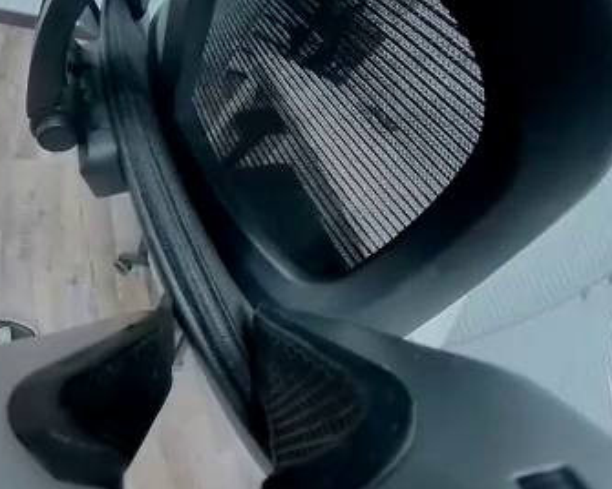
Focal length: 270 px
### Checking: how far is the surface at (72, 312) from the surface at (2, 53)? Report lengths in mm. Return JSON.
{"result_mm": 1329}

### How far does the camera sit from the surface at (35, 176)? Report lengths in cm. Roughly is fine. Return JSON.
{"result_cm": 65}

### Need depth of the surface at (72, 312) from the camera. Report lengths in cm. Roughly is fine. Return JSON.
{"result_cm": 67}

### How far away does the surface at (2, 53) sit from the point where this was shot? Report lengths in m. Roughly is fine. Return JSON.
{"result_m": 0.57}

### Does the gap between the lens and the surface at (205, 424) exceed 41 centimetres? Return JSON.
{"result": true}

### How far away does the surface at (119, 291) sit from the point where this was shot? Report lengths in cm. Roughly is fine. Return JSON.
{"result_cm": 81}

